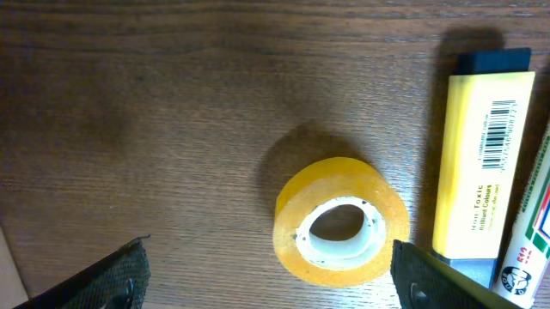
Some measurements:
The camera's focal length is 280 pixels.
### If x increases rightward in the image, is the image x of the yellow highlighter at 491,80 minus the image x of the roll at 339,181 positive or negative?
positive

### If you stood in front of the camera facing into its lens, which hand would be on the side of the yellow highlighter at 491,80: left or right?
left

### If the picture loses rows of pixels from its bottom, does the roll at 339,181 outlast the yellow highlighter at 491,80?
no

